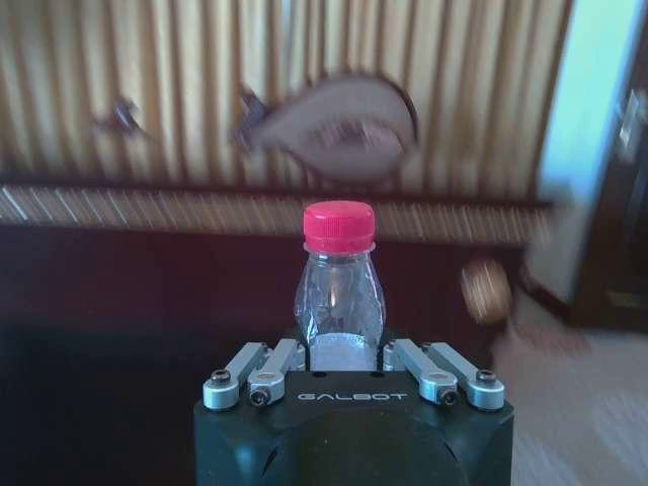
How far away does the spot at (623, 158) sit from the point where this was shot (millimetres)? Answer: around 1544 mm
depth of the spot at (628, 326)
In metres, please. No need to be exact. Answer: around 1.75 m
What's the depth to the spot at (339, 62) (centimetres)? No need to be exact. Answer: around 193 cm
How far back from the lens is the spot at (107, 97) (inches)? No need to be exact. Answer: around 77 in
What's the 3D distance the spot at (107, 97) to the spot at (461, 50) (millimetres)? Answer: around 1754 mm
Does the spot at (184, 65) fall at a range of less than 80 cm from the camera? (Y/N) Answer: N
